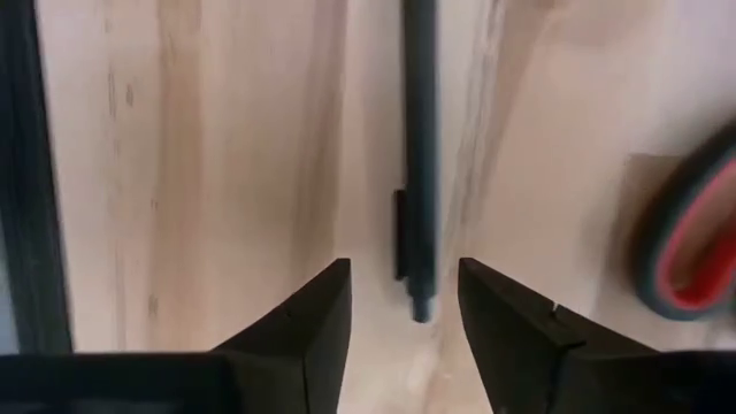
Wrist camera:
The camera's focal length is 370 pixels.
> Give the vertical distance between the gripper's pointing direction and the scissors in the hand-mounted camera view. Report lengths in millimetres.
12 down
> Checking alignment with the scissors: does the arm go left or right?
right
